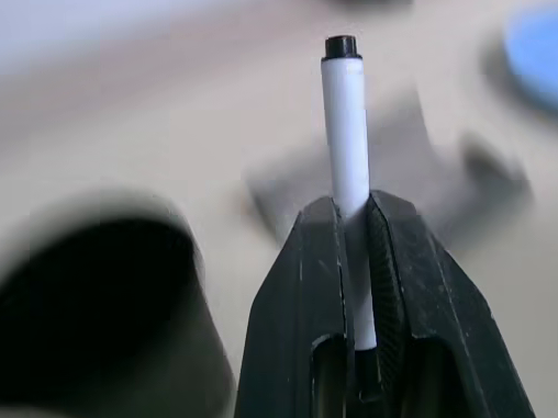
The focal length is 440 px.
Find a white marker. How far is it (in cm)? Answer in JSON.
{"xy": [345, 128], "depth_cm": 9.4}
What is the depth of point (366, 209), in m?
0.09
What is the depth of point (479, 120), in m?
0.36
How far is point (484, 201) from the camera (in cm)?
30.2
